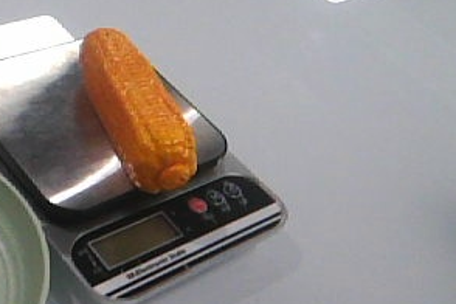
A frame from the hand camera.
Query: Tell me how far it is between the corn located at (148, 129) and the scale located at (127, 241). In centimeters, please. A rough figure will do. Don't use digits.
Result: Six centimetres
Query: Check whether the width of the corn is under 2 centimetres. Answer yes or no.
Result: No
